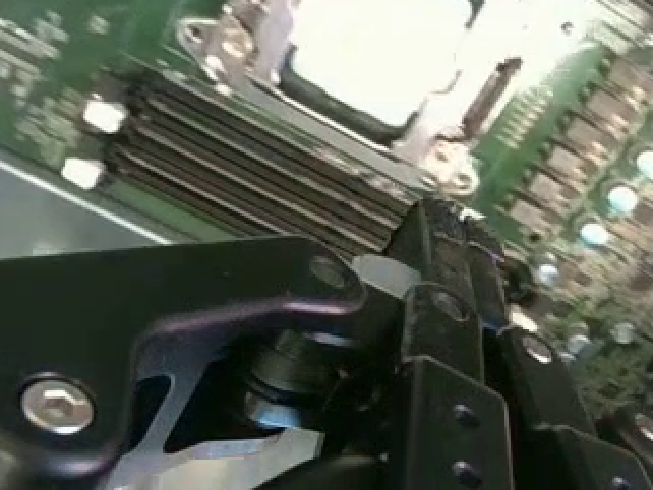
- depth of point (344,430): 4.3 inches
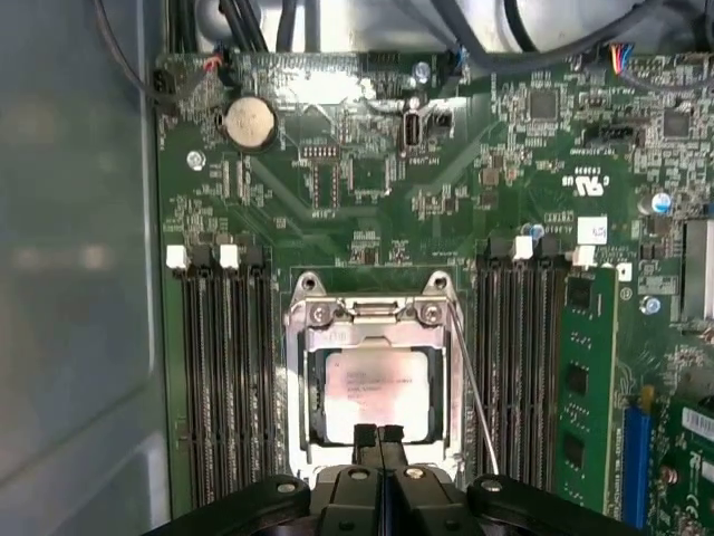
- depth of the motherboard at (368,190): 7.3 inches
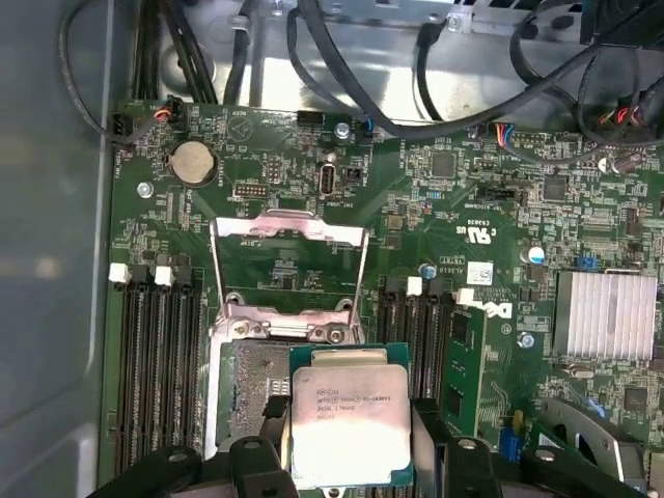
- depth of the cpu at (348,424): 5.8 inches
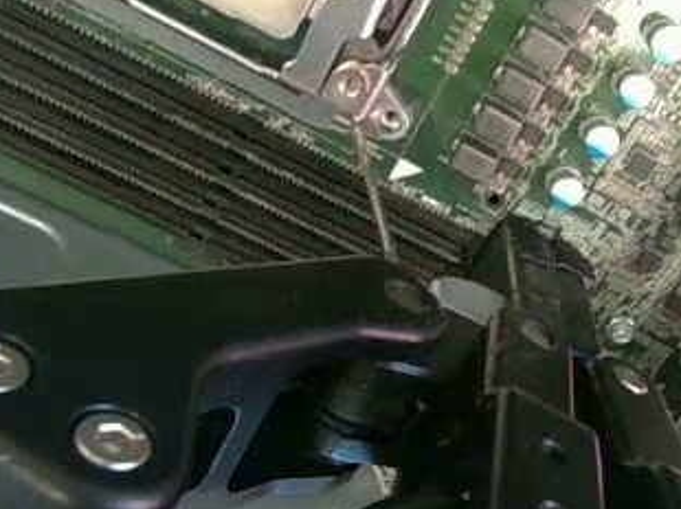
- depth of point (387,121): 8.4 inches
